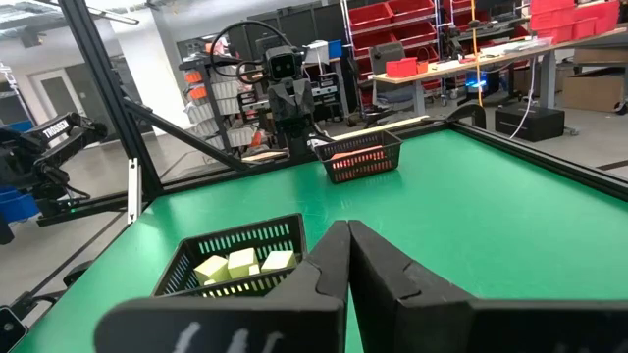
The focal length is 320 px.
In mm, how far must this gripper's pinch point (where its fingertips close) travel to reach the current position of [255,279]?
218

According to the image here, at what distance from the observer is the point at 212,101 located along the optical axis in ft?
8.856

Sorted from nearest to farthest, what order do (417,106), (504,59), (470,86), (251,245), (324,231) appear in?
(251,245) → (324,231) → (504,59) → (417,106) → (470,86)

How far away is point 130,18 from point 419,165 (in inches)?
192.67

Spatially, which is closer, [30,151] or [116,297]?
[116,297]

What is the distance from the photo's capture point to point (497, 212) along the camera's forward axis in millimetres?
403

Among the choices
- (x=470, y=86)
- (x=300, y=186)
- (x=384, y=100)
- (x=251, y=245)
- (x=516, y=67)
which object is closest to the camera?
(x=251, y=245)

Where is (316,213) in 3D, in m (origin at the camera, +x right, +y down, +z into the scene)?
(-0.001, 0.054, 0.502)

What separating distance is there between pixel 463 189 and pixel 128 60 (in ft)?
16.622

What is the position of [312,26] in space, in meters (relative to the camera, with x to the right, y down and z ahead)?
(-0.057, -2.026, 4.240)

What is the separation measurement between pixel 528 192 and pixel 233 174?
57.4 centimetres

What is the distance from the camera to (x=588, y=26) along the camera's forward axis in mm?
2317

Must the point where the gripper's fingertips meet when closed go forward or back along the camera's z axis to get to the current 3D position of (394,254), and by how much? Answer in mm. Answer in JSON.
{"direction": "back", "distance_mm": 31}

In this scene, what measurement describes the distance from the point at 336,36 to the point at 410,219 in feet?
14.262

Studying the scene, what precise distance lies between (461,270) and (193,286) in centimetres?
29.0

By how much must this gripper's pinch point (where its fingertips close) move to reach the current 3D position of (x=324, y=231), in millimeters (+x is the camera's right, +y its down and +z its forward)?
(0, 56, 338)

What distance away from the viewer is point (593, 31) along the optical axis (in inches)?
91.65

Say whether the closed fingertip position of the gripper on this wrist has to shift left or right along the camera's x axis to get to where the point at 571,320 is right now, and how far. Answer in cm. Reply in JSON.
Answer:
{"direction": "right", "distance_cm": 1.8}

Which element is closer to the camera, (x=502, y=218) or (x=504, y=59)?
(x=502, y=218)

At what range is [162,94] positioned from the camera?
14.893ft

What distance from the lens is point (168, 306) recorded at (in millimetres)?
35

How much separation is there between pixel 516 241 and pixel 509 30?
3.879 m

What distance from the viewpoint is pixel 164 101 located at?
14.970ft

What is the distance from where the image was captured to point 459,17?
3.939 m

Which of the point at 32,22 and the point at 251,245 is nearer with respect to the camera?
the point at 251,245

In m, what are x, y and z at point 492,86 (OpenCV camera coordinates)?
(2.063, -1.085, 3.734)

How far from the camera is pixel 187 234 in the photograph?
1.721ft
